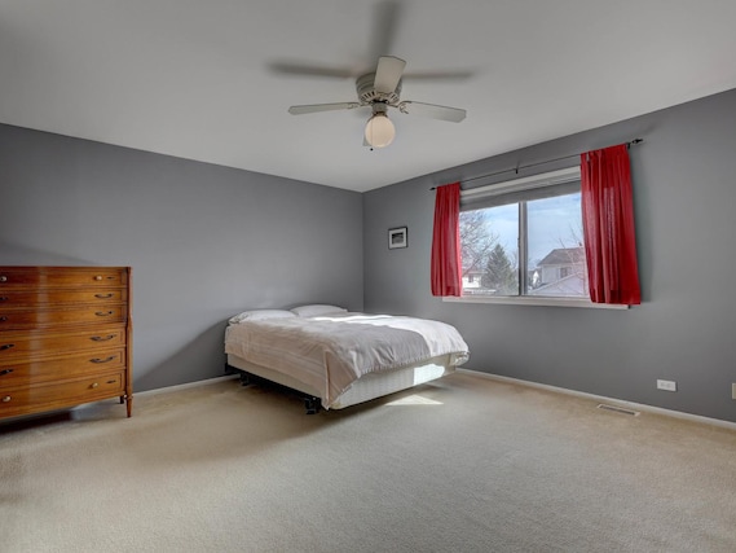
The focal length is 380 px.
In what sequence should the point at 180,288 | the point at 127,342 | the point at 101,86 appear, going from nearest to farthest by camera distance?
the point at 101,86 → the point at 127,342 → the point at 180,288

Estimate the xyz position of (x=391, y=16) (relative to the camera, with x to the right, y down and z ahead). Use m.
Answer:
(0.12, -1.38, 2.04)

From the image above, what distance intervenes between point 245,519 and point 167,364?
267 centimetres

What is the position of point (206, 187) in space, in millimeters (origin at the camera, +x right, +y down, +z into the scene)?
(-1827, -1008, 4360)

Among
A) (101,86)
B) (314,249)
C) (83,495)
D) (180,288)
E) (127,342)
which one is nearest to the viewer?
(83,495)

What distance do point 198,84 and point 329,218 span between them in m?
2.96

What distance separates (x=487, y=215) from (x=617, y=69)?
2.10 m

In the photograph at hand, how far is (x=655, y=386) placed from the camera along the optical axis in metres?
3.20

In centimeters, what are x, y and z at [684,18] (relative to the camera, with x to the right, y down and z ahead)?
(170, -138, 205)

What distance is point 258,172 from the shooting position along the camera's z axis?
4790mm

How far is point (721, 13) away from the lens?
2010mm

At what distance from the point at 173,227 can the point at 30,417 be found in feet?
6.75

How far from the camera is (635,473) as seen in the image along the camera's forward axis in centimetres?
221

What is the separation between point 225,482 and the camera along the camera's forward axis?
2.16 metres

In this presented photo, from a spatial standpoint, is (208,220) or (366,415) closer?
(366,415)

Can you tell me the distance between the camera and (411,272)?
5210 millimetres

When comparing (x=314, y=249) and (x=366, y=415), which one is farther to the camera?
(x=314, y=249)

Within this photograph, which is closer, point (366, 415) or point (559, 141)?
point (366, 415)

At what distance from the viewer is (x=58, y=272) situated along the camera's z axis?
9.75 feet

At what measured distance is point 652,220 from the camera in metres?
3.22

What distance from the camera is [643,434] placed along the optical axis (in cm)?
274

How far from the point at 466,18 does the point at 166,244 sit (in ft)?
11.4

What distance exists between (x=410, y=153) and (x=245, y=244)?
222 centimetres
